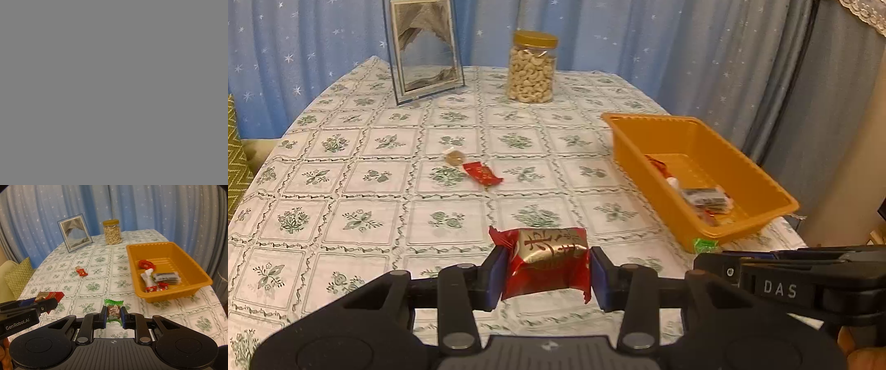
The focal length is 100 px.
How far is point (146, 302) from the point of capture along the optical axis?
0.870 ft

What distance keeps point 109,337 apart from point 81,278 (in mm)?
252

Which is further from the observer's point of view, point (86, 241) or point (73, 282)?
point (86, 241)

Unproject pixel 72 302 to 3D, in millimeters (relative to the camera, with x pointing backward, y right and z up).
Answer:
(-309, -125, -59)

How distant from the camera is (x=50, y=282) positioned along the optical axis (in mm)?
412

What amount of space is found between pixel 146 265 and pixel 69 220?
1.719 ft

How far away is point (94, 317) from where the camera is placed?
90 millimetres

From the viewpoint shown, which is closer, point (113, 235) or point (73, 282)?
point (73, 282)

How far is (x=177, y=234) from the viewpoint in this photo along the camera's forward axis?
0.806 meters

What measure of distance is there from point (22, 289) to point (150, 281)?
113.4cm

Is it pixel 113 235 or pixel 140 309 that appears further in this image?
pixel 113 235

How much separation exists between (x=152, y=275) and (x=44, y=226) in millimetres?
1048

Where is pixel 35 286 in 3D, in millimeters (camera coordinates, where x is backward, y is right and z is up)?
(-416, -376, -13)

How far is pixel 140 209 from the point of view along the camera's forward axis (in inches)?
26.73

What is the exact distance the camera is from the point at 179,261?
33.5 cm

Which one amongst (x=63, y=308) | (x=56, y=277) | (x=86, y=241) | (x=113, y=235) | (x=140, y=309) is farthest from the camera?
(x=86, y=241)

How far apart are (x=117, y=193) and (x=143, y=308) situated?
823mm

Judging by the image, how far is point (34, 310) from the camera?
0.104 m

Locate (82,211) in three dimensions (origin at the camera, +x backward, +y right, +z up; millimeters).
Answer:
(-719, -260, 600)

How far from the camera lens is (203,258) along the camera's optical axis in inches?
35.72

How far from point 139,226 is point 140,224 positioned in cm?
2.1

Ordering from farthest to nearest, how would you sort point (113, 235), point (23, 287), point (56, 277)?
point (23, 287)
point (113, 235)
point (56, 277)

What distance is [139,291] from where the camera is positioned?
0.217m
